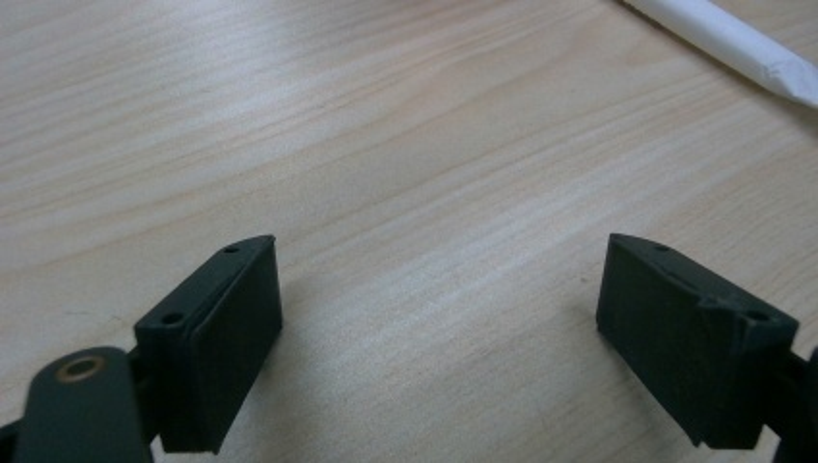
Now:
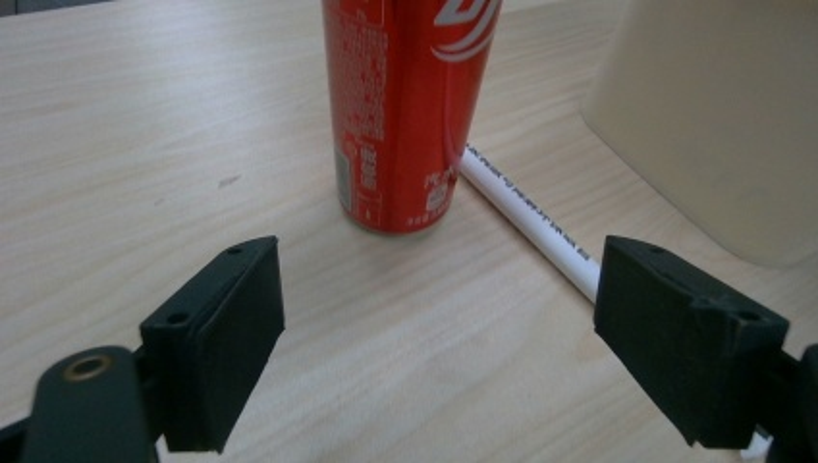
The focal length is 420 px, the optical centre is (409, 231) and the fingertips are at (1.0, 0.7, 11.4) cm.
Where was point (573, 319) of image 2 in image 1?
[625, 33]
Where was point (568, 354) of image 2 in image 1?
[616, 58]
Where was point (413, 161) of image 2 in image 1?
out of view
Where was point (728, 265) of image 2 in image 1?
out of view
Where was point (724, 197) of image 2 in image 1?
out of view
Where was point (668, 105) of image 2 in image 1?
out of view
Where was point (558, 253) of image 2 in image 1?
out of view
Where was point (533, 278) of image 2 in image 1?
[577, 2]
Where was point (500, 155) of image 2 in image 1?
out of view
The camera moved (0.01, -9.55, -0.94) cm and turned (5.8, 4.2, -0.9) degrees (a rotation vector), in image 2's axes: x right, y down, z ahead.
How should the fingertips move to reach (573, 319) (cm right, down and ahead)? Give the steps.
Same point in image 1: (625, 33)
Lens distortion: small
Corrected for the turn = (625, 33) rotated by (-5.8, -4.2, 0.9) degrees = (582, 91)
Parallax in y = 91 − 319 = -228 px
Pixels from centre = 91 − 231 = -140 px
Depth = (focal length × move down − pixels from centre × move ahead) ÷ parallax = (420 × (-9.55) − (-140) × (-0.94)) ÷ (-228) = (-4011 − 131.6) ÷ (-228) = -4142.6 ÷ (-228) = 18.2 cm
Right of the camera = (x − centre x) × depth ÷ focal length = (573 − 409) × 18.2 ÷ 420 = 7.1 cm
Down from the camera = (y − centre y) × depth ÷ focal length = (319 − 231) × 18.2 ÷ 420 = 3.8 cm
From the fingertips = (right, down, depth) − fingertips = (7.1, 3.8, 18.2) − (1.0, 0.7, 11.4) = (6.1, 3.1, 6.8) cm
Between the fingers? no
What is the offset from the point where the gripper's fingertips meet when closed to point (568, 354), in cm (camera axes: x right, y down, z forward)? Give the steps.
Same point in image 1: (616, 58)
Lens distortion: small
Corrected for the turn = (616, 58) rotated by (-5.8, -4.2, 0.9) degrees = (575, 113)
Parallax in y = 113 − 354 = -241 px
Pixels from centre = 113 − 231 = -118 px
Depth = (focal length × move down − pixels from centre × move ahead) ÷ parallax = (420 × (-9.55) − (-118) × (-0.94)) ÷ (-241) = (-4011 − 110.92) ÷ (-241) = -4121.92 ÷ (-241) = 17.1 cm
Right of the camera = (x − centre x) × depth ÷ focal length = (568 − 409) × 17.1 ÷ 420 = 6.5 cm
Down from the camera = (y − centre y) × depth ÷ focal length = (354 − 231) × 17.1 ÷ 420 = 5.0 cm
From the fingertips = (right, down, depth) − fingertips = (6.5, 5.0, 17.1) − (1.0, 0.7, 11.4) = (5.5, 4.3, 5.7) cm
Between the fingers? no
